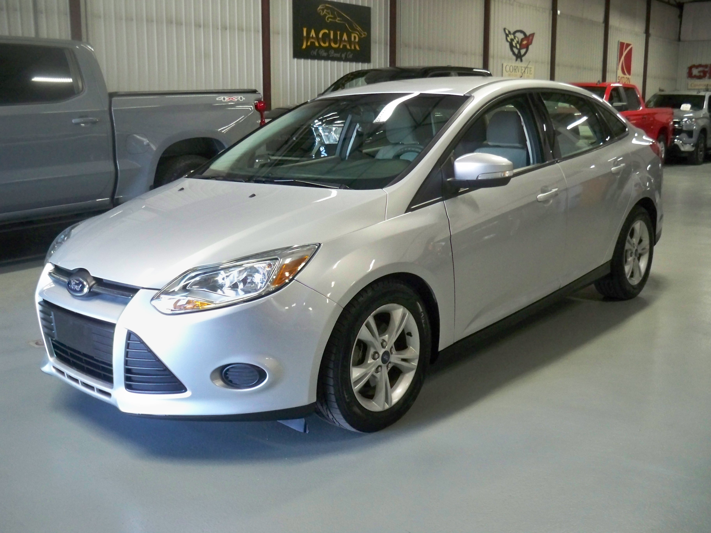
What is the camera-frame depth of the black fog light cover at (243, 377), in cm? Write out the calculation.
Edges: (221, 375), (266, 375)
Real span parallel to the image plane ≈ 16.1 cm
Apparent span = 266 − 221 = 45 px
Focal length ≈ 720 px
Distance = focal length × real span ÷ apparent span = 720 × 16.1 ÷ 45 = 257.6 cm
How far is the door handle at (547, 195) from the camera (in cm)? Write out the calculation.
Edges: (536, 199), (558, 191)
Real span parallel to the image plane ≈ 11.7 cm
Apparent span = √((558 − 536)² + (199 − 191)²) = 23 px
Distance = focal length × real span ÷ apparent span = 720 × 11.7 ÷ 23 = 366.3 cm
